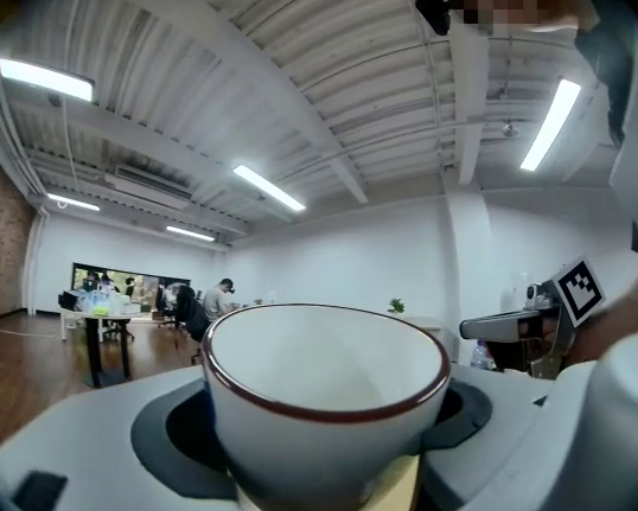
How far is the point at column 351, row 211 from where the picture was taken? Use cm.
309.6 cm

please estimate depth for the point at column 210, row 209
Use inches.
149.0 in

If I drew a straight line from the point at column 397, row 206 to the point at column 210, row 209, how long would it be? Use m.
3.933 m

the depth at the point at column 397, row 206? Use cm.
273.4 cm

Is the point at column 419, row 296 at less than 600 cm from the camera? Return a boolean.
True

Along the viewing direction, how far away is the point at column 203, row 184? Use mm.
2846 mm

